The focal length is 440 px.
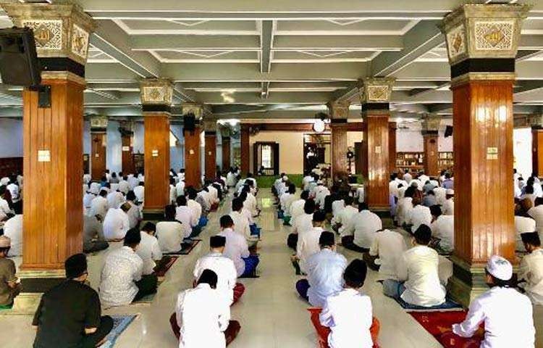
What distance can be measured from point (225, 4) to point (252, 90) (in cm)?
705

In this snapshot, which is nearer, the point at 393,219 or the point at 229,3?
the point at 229,3

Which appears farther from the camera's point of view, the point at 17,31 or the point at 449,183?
the point at 449,183

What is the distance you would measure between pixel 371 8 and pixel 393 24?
1.89 meters

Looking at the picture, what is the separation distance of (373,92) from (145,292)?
620cm

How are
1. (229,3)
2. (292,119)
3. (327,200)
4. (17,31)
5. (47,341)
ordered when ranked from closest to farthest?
(47,341) → (17,31) → (229,3) → (327,200) → (292,119)

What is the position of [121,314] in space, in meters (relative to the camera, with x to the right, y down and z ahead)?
(-1.56, 1.46, 4.61)

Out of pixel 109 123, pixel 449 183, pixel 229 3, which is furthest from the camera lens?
pixel 109 123

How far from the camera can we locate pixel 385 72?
8.56m

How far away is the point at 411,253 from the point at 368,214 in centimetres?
252

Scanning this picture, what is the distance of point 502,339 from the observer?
3107mm

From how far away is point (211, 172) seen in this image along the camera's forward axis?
17.8 meters

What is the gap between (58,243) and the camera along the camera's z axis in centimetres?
470

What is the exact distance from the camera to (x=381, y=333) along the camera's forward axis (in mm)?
4129

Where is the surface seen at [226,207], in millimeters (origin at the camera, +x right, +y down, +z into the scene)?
(-1389, 1050, 13805)

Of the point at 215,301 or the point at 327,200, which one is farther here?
the point at 327,200

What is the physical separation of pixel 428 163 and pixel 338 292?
1661 cm

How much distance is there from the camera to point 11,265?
15.2 feet

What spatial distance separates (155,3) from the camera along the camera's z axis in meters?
4.80

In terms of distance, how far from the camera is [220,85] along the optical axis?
11281 mm

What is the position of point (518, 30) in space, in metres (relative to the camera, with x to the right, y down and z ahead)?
(2.66, -1.54, 4.77)

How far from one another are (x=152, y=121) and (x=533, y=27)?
7092mm

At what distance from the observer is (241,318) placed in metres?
4.50
